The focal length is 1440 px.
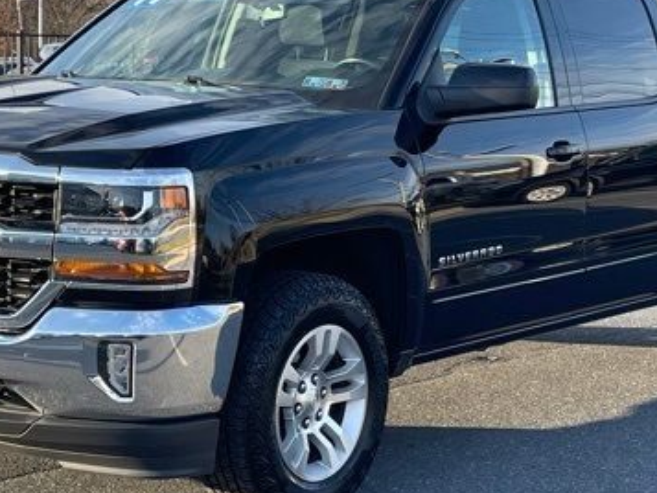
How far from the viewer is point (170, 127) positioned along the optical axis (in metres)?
4.61

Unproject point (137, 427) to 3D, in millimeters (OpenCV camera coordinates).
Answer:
(-576, 546, 4337)

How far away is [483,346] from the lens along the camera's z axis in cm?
584

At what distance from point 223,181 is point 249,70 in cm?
121

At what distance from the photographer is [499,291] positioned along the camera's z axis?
571 centimetres

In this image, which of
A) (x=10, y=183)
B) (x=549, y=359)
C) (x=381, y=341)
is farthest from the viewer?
(x=549, y=359)

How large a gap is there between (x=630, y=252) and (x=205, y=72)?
2.09 metres

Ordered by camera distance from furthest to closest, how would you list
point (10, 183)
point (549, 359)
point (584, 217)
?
point (549, 359) > point (584, 217) > point (10, 183)

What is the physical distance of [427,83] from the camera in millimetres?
5379

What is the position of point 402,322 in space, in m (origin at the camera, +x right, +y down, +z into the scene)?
(0.27, 0.28, 5.34)

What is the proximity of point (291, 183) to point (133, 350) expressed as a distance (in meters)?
0.82

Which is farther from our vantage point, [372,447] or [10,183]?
[372,447]

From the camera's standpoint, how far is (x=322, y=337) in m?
4.91

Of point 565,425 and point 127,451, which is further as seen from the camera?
point 565,425

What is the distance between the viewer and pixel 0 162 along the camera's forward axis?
433cm

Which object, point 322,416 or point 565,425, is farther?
point 565,425

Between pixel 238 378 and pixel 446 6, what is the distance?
1.83m

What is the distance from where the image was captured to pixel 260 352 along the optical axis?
4.62 meters

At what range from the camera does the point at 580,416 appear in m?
6.54

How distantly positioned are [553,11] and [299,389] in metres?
2.21

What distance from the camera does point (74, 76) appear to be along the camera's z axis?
5.92m

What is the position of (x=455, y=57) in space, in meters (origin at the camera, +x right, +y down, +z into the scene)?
(0.49, -0.73, 5.59)

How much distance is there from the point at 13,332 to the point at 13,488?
3.39 feet
